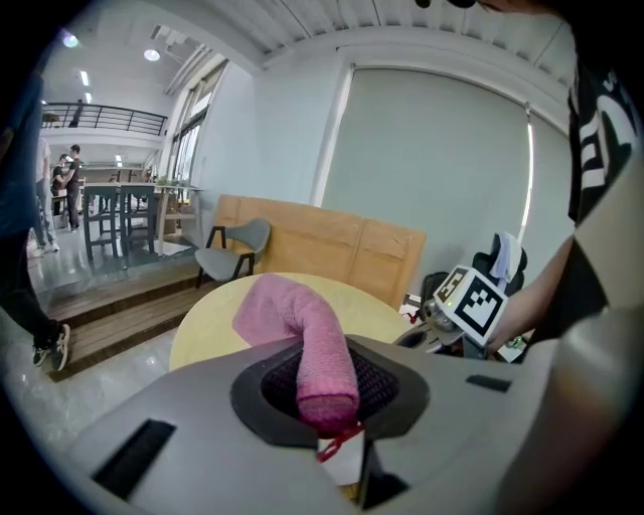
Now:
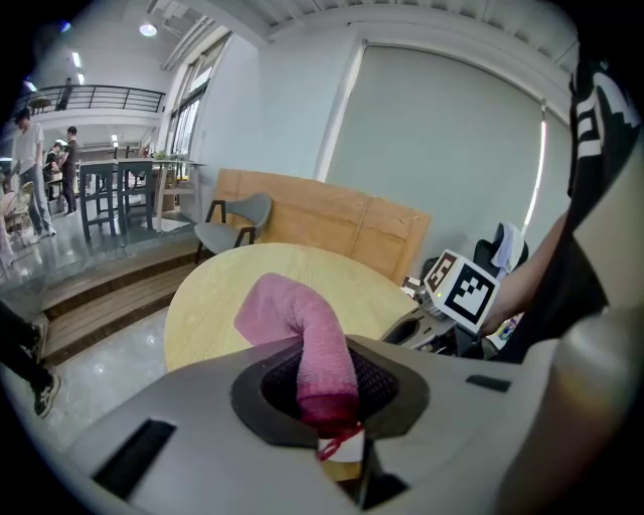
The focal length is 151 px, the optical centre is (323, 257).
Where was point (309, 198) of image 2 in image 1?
[306, 223]
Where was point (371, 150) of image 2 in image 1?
[364, 173]
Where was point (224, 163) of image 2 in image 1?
[224, 189]
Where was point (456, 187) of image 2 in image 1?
[449, 202]
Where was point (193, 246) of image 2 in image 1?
[194, 271]
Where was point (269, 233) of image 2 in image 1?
[268, 258]
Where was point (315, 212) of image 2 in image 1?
[312, 236]
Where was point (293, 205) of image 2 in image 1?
[291, 230]
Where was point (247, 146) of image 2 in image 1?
[245, 173]
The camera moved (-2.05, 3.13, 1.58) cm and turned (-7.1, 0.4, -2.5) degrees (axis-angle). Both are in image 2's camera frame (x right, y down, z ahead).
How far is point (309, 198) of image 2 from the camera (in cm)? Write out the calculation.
Match in image 1: (306, 223)
Lens distortion: small
Corrected for the turn = (306, 223) rotated by (7.1, -0.4, 2.5) degrees = (306, 202)
Parallax in y = 202 - 198 = 4 px, too small to triangulate
Estimated depth ≈ 106.7 cm
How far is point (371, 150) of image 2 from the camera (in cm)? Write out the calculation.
Match in image 1: (364, 173)
Lens distortion: too large to triangulate
Estimated depth ≈ 99.2 cm
